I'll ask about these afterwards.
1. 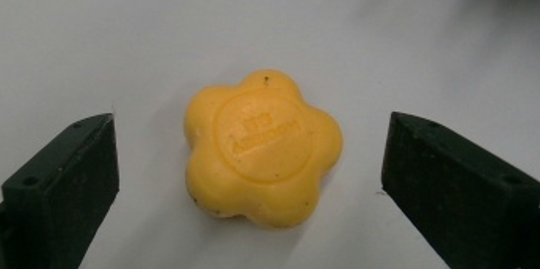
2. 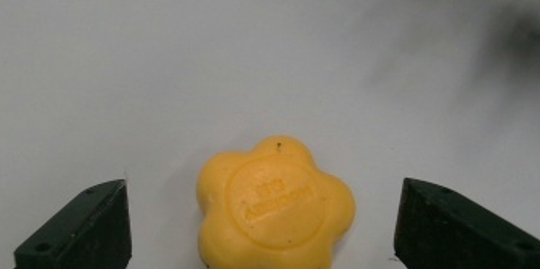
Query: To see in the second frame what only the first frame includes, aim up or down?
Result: down
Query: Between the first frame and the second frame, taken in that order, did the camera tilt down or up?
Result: up
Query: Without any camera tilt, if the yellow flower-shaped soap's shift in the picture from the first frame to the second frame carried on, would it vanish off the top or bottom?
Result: bottom
